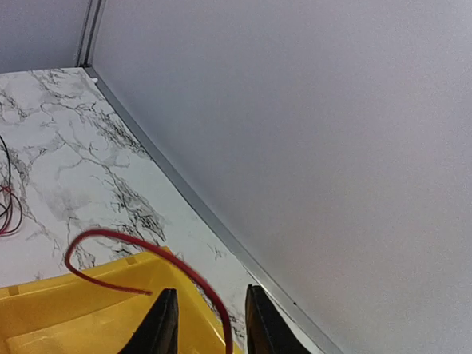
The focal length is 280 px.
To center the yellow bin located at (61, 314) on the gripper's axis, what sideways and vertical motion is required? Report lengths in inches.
left 4.7 inches, down 3.8 inches
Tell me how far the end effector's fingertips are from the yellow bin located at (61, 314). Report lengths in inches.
6.2 inches
